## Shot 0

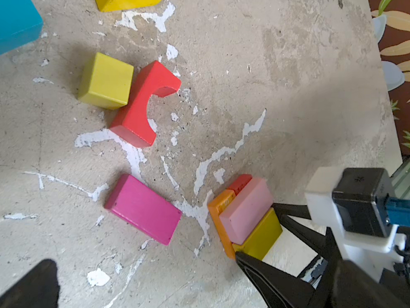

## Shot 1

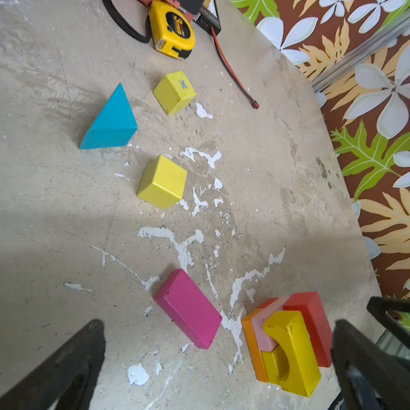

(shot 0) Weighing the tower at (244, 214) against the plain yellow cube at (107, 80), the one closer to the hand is the plain yellow cube.
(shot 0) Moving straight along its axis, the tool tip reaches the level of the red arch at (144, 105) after 140 mm.
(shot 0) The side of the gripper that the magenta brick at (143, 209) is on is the left.
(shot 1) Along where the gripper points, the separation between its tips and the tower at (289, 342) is 69 mm.
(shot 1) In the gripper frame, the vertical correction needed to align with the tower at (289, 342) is 106 mm down.
